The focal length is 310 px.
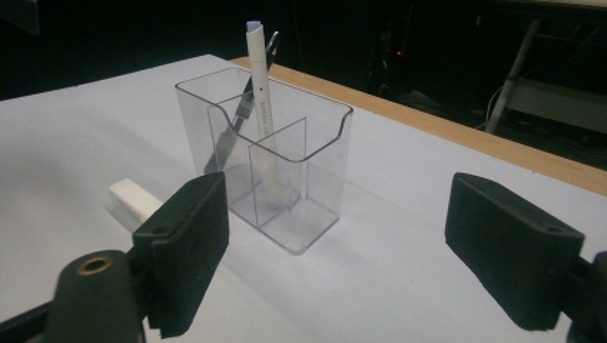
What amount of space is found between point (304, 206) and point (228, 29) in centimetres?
126.7

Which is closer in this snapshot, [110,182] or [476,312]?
[476,312]

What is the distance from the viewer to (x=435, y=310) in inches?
7.88

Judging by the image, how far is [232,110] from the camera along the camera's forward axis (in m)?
0.26

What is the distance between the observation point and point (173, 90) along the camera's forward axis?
1.594 feet

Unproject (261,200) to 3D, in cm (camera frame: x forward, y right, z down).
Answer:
(22.6, -3.1, 2.2)

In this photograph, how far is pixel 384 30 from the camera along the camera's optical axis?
5.913 feet

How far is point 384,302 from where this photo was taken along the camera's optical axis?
204 mm

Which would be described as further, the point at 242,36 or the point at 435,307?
the point at 242,36

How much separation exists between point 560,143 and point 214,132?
6.674ft

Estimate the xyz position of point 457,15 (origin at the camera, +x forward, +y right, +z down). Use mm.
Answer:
(1539, 766, -780)

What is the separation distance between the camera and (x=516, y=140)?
1678 mm

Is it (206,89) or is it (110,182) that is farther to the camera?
(110,182)

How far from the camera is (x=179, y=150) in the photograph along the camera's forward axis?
34.8 centimetres

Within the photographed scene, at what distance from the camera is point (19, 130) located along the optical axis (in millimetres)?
371

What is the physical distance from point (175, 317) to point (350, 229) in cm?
20.4

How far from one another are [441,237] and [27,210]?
1.145 ft

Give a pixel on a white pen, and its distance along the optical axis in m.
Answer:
[259, 92], 0.236 m
